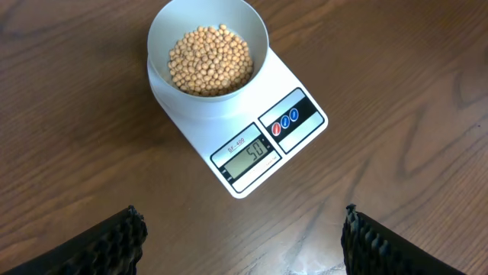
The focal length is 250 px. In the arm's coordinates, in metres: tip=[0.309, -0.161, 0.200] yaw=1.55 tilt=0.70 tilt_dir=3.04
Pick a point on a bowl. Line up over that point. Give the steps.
Bowl: pixel (162, 34)
Where the gripper would land: (234, 207)
Gap right in the picture ≈ -0.079 m
Gap up in the picture ≈ 0.174 m
Picture right, in the arm's axes = (cos(yaw), sin(yaw)) = (cos(1.55), sin(1.55)) = (0.021, 1.000)
Picture up, in the arm's axes = (-sin(yaw), cos(yaw)) = (-1.000, 0.021)
Move = gap right × picture right + gap up × picture up = -0.079 × (0.021, 1.000) + 0.174 × (-1.000, 0.021) = (-0.176, -0.075) m
Goal = tip + move = (0.309, -0.161) + (-0.176, -0.075) = (0.133, -0.236) m
Length of the move = √((-0.176)² + (-0.075)²) = 0.191 m
Already lined up (within 0.02 m)? 0.191 ≥ 0.02, so no
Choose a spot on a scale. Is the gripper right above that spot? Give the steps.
Scale: pixel (293, 80)
Where the gripper would land: (234, 207)
Gap right in the picture ≈ 0.072 m
Gap up in the picture ≈ 0.154 m
Picture right, in the arm's axes = (cos(yaw), sin(yaw)) = (cos(1.55), sin(1.55)) = (0.021, 1.000)
Picture up, in the arm's axes = (-sin(yaw), cos(yaw)) = (-1.000, 0.021)
Move = gap right × picture right + gap up × picture up = 0.072 × (0.021, 1.000) + 0.154 × (-1.000, 0.021) = (-0.152, 0.075) m
Goal = tip + move = (0.309, -0.161) + (-0.152, 0.075) = (0.157, -0.086) m
Length of the move = √((-0.152)² + 0.075²) = 0.169 m
Lined up (within 0.02 m)? 0.169 ≥ 0.02, so no
